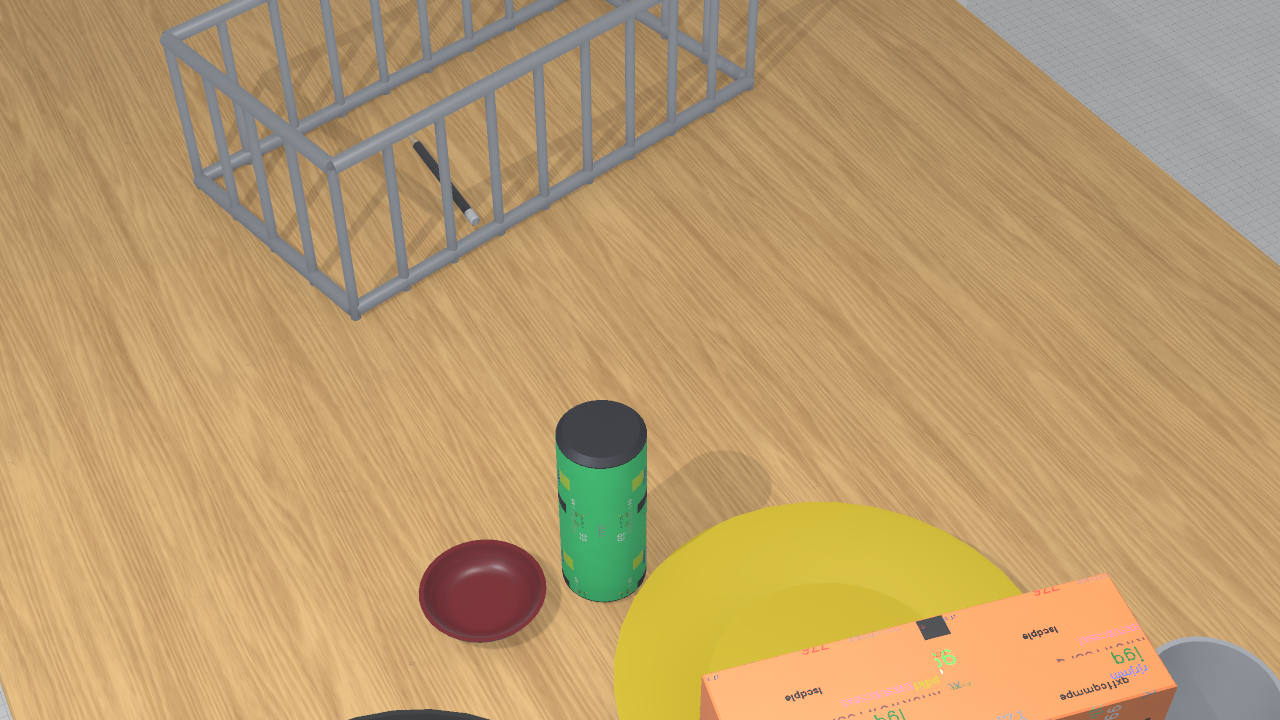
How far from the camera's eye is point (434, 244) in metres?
1.291

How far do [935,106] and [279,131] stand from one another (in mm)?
557

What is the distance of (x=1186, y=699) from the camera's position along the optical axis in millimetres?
934

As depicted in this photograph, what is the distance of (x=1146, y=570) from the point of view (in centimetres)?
107.3

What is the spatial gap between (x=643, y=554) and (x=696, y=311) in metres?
0.253

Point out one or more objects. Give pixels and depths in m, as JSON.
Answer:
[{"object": "pencil", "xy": [434, 170], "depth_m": 1.342}, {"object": "bowl", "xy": [482, 590], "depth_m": 1.056}]

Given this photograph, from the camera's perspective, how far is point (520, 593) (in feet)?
3.458

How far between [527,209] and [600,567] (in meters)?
0.372

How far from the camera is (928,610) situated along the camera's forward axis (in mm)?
1044

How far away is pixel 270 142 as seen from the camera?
1360 millimetres

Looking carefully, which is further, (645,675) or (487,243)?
(487,243)

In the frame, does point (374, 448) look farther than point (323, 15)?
No

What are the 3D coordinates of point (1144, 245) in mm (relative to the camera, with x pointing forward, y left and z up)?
(1291, -383, 87)

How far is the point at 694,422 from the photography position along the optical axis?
1.162 metres

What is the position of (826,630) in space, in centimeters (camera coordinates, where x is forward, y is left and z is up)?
(103.5, -11.4, -16.5)

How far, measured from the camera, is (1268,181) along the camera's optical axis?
2.485m

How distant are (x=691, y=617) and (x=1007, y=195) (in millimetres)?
486

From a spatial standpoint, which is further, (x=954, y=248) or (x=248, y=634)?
(x=954, y=248)
